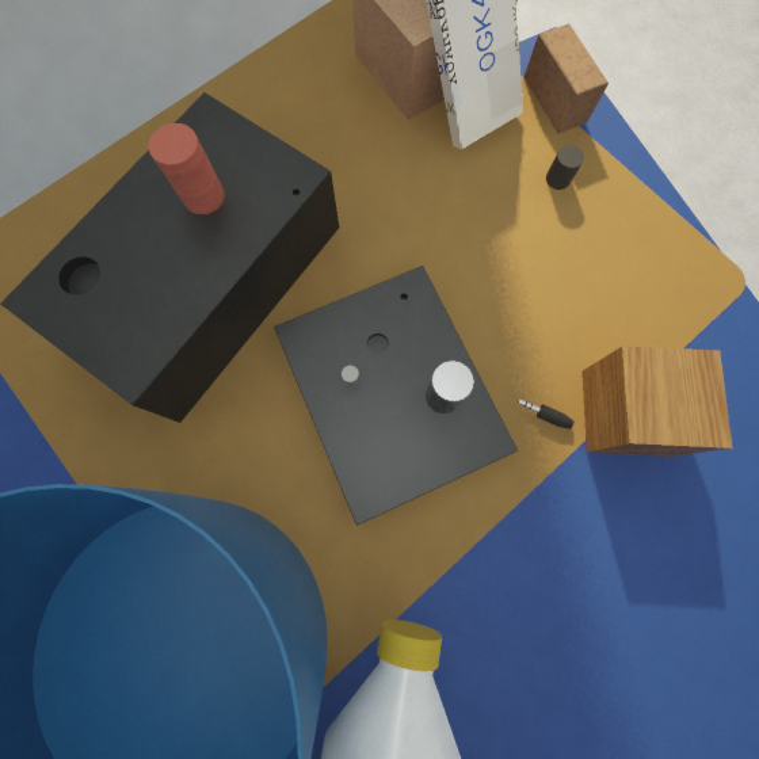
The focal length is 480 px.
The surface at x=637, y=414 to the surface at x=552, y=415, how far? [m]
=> 0.051
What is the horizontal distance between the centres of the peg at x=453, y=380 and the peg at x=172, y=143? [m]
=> 0.169
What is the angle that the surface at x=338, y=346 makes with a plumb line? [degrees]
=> 90
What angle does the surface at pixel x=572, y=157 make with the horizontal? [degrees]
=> 1
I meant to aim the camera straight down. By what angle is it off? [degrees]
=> 14
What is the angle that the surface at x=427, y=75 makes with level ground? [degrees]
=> 90
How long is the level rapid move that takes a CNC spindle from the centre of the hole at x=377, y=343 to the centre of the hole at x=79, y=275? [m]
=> 0.158
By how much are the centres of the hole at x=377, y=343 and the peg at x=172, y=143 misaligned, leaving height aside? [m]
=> 0.118
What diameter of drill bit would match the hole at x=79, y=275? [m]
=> 0.022
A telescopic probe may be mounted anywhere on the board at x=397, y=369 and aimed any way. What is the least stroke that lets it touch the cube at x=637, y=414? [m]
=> 0.043
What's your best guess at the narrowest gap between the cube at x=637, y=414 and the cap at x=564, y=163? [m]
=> 0.130
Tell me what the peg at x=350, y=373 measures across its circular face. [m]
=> 0.010
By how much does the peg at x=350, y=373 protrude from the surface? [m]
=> 0.011
